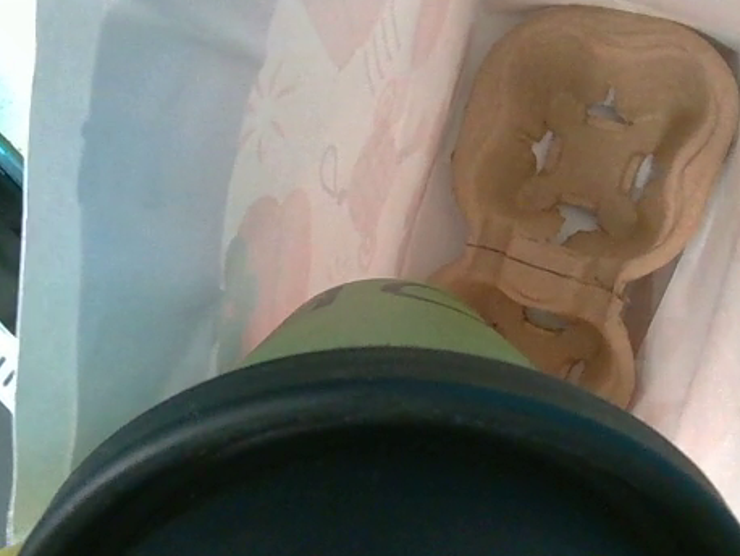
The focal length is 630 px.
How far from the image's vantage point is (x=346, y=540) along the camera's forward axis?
0.049 m

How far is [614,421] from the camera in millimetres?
56

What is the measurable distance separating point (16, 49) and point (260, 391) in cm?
40.0

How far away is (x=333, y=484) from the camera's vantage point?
5.4 centimetres

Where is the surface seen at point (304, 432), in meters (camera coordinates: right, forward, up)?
(-0.006, 0.054, -0.013)

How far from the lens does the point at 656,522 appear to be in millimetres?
58

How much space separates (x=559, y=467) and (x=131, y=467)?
3.9 cm

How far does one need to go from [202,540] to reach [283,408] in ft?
0.044

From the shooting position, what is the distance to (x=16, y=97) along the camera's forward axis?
378 mm

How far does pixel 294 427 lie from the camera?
5.4 cm

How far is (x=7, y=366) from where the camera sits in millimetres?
404

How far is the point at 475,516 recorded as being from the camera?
0.052 metres

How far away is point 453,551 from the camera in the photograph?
48 millimetres

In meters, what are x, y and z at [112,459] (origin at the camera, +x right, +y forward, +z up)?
(-0.023, 0.056, -0.016)

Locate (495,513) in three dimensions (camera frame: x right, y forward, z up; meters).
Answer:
(0.011, 0.052, -0.020)
